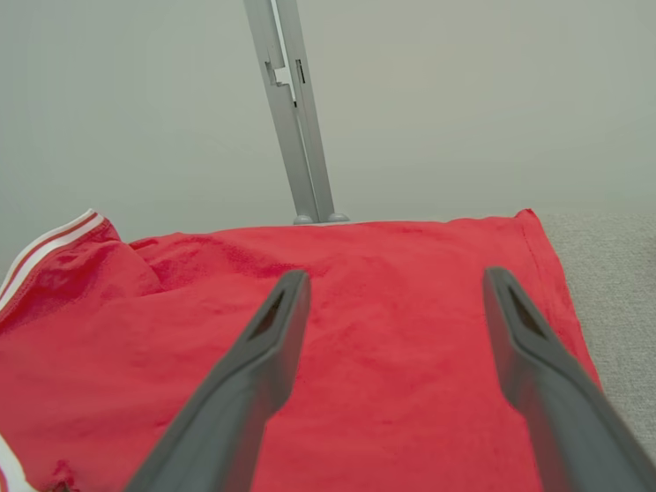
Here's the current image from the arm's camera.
(1) depth from camera for the surface at [555, 381]
Answer in millimeters.
Solution: 71 mm
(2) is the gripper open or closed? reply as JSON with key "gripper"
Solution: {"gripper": "open"}
(3) If I'm looking through this camera, how far away is the surface at [639, 129]? Answer in millimeters.
Solution: 611 mm
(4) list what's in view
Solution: red fabric with white stripes, gripper fingers, grey metal post, pale wall, grey speckled surface
(5) Relative to the camera, is the spot located at [287, 89] nearer than the spot located at [389, 354]?
Solution: No
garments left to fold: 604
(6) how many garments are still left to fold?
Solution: There are 604 garments left to fold.
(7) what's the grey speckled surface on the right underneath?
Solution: under the red fabric
(8) Which object, the surface at [650, 354] or the surface at [180, 314], has more distance to the camera?
Solution: The surface at [180, 314]
